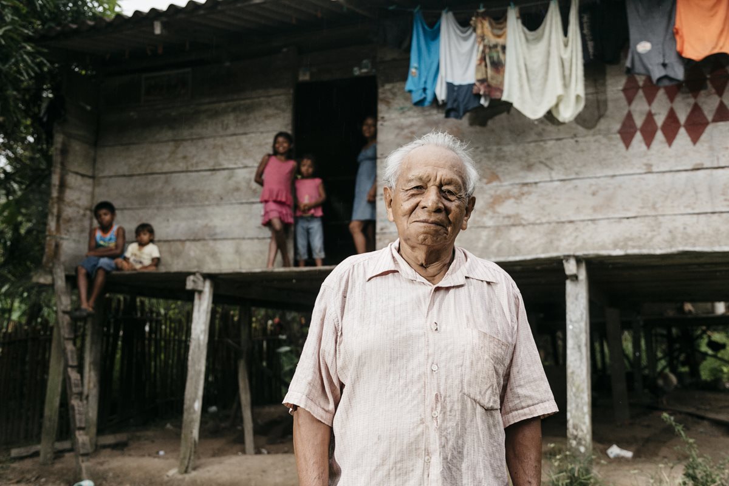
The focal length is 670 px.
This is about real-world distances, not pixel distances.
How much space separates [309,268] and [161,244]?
2.25m

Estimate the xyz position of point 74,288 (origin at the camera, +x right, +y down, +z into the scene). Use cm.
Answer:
(-338, 53, 780)

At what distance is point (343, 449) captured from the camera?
175 cm

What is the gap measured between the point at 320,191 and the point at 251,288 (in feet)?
5.33

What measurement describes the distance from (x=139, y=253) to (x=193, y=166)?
3.73 feet

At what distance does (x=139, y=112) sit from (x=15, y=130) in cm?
167

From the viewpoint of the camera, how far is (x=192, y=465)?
22.0 feet

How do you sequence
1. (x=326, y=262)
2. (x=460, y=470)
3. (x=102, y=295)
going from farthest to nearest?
(x=326, y=262) → (x=102, y=295) → (x=460, y=470)

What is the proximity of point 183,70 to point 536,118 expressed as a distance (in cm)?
423

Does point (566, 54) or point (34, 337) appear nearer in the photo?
point (566, 54)

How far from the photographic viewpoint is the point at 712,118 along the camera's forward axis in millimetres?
5656

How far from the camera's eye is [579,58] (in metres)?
5.55

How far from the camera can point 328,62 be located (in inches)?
289

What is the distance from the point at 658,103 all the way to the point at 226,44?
4410 millimetres

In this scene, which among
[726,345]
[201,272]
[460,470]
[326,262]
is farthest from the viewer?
[726,345]

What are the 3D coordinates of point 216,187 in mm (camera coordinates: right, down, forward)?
(-1632, -613, 7383)

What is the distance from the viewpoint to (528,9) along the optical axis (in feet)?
19.6

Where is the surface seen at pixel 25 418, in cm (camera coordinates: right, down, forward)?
(-438, 227, 864)

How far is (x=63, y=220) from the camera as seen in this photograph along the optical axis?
24.5 ft

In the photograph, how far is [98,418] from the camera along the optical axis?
9281 mm

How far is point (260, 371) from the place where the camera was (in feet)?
37.9

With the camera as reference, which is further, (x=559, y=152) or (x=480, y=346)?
(x=559, y=152)

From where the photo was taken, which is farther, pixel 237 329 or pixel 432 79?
pixel 237 329
